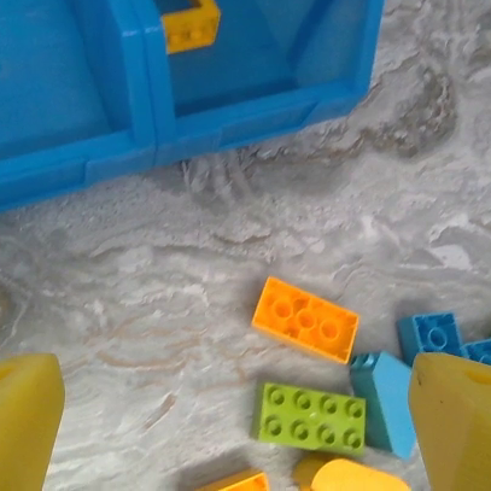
Suppose the image is rotated 180 degrees. Which of the loose legos or the orange brick at (307, 319) would end up nearer the top edge?
1: the loose legos
2: the orange brick
1
From the wrist camera's view, which side of the loose legos faces away from the gripper: left or right?
1: left
2: right
2
If the photo were flipped upside down, which of the orange brick at (307, 319) or the loose legos would end up nearer the bottom edge?
1: the orange brick
2: the loose legos
1
With pixel x growing to the right, is the gripper's x-coordinate larger or smaller than the loose legos's in the camera image?
1: larger
2: smaller
2
